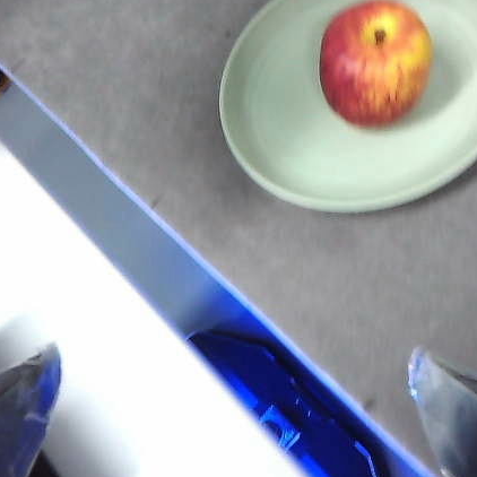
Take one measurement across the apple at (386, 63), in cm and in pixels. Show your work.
Physical size ≈ 6.6 cm
Edge pixels: (320, 63), (430, 63)
Size in pixels = 430 − 320 = 110 px
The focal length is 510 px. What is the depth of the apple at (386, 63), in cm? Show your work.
Distance from the camera = focal length × physical size / size in pixels = 510 × 6.6 / 110 = 30.6 cm
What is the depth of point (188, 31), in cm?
43.9
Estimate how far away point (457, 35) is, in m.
0.359
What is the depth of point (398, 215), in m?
0.342
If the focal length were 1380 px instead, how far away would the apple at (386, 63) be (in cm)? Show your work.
Distance from the camera = focal length × physical size / size in pixels = 1380 × 6.6 / 110 = 82.8 cm
